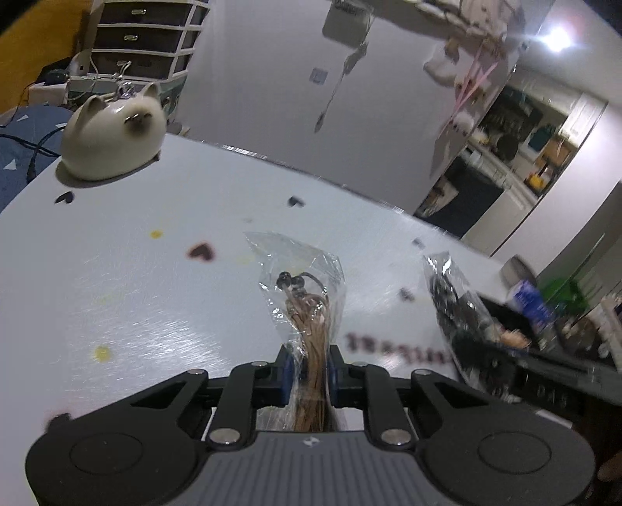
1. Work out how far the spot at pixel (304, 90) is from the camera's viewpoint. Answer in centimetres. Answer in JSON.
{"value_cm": 90.5}
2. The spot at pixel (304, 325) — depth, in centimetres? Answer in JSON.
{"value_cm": 14.9}
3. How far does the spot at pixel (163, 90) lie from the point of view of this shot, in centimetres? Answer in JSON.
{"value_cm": 68.6}
